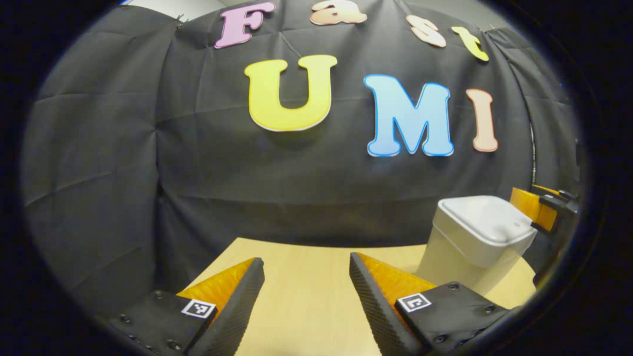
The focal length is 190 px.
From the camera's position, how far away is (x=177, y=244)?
0.789 meters

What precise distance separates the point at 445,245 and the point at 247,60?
900 millimetres

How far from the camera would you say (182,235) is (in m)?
0.771

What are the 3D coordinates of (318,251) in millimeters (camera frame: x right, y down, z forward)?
(14, 314, 663)

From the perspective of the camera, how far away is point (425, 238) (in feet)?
2.269

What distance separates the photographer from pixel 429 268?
12.89 inches

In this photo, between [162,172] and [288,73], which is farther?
[162,172]

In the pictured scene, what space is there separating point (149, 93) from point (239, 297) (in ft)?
3.363

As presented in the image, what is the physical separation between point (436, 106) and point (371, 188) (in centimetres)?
44.9

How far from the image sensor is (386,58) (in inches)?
21.57

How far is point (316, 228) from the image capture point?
0.704 m

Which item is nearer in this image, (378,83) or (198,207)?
(378,83)

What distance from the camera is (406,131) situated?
0.606m

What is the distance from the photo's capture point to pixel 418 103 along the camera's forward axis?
0.578m

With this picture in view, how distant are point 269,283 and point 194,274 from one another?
76.5 cm

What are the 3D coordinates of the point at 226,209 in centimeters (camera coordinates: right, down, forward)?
(-37.4, 15.2, 71.4)

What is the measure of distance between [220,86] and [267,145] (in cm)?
35.3

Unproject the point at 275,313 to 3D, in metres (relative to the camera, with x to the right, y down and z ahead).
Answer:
(-0.092, 0.394, 0.356)

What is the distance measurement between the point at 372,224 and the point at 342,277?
26.3 cm

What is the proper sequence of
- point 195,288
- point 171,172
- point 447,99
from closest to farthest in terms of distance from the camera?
point 195,288, point 447,99, point 171,172

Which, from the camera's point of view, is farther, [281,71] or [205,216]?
[205,216]

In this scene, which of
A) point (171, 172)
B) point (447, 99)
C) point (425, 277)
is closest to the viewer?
point (425, 277)

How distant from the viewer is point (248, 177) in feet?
2.210
